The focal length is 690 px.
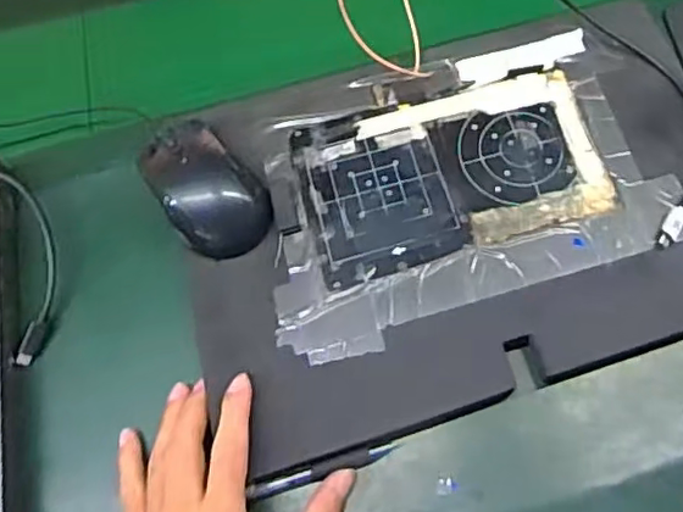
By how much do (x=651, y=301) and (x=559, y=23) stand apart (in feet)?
0.753

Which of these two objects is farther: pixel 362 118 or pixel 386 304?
pixel 362 118

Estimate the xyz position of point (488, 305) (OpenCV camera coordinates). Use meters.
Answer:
(0.097, 0.032, 0.450)

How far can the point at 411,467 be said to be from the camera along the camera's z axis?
1.462 ft

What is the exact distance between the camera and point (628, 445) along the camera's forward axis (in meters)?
0.436

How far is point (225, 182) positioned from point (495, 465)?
256 mm

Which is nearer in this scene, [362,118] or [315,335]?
[315,335]

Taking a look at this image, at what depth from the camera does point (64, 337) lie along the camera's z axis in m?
0.508

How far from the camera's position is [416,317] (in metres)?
0.453

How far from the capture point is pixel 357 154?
50.0 cm

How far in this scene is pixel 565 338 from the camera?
1.448 feet

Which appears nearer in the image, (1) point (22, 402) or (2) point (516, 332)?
(2) point (516, 332)

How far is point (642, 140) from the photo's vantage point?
47.3 cm

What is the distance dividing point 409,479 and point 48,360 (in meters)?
0.250

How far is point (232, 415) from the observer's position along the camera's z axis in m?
0.437

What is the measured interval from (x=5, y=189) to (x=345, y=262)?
0.826 feet

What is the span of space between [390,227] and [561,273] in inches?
4.71

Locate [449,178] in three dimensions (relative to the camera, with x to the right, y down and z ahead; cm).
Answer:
(7.7, -5.5, 48.4)

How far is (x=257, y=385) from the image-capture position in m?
0.453

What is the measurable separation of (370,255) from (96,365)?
0.197 m

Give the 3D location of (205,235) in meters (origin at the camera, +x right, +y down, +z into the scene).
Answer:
(-0.088, -0.015, 0.484)
